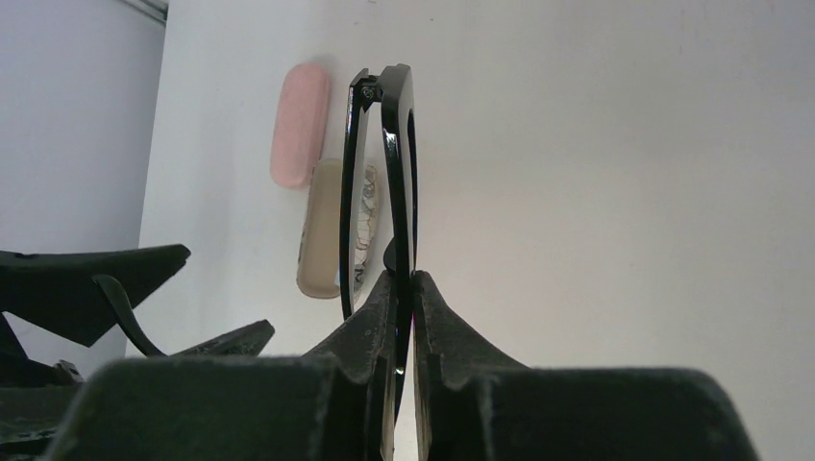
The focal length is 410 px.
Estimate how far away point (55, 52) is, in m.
0.663
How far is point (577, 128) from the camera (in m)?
0.375
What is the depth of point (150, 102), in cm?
78.8
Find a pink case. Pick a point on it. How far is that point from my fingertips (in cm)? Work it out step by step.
Where the fingertips would meet: pixel (406, 278), depth ≈ 14.9 cm
Pink case: pixel (307, 84), depth ≈ 50.9 cm
Forward = object depth − fingertip depth = 50.9 − 14.9 = 36.0 cm
Right of the fingertips ≈ -12.7 cm
Down from the fingertips ≈ -19.9 cm
Straight-line distance = √(forward² + right² + down²) = √(36.0² + (-12.7)² + (-19.9)²) = 43.0 cm
